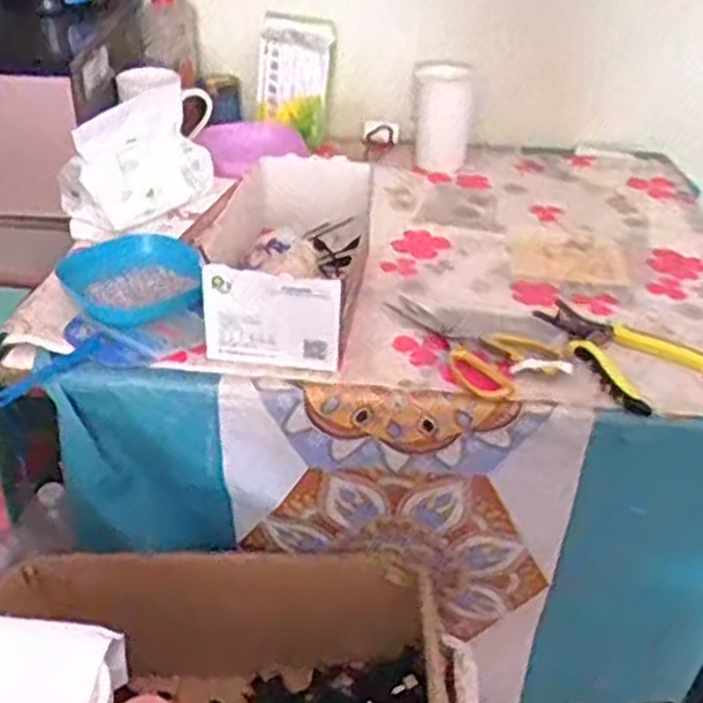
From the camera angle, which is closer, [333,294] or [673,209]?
[333,294]

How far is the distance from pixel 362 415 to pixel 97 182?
0.389 m

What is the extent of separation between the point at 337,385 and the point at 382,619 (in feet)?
0.983

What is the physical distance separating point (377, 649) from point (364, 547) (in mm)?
149

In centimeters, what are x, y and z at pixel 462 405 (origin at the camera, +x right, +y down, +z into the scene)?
(9.5, 4.6, 74.8)

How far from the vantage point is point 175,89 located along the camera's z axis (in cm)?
99.0

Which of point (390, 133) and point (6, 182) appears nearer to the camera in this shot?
point (6, 182)

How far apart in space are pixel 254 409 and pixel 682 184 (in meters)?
0.708

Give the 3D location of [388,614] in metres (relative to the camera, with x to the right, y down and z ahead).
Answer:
(0.039, 0.275, 0.902)

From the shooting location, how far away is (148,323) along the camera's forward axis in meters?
0.810

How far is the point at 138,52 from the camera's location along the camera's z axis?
1.086m

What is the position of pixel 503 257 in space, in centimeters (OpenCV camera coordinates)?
(16.0, -9.9, 93.3)

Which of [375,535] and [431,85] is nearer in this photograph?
[375,535]

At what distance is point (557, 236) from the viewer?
97.7 cm

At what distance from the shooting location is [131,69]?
1041 millimetres

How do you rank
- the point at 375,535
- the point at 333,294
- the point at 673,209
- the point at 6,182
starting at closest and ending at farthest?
1. the point at 333,294
2. the point at 375,535
3. the point at 6,182
4. the point at 673,209

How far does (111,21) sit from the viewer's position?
1.020m

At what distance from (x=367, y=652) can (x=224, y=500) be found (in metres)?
0.249

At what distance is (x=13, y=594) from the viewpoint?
887 mm

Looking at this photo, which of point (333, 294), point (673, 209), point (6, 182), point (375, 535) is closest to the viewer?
point (333, 294)

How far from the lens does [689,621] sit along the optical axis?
2.738 feet

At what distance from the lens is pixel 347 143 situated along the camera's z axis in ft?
3.967

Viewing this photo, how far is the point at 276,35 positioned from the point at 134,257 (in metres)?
0.391
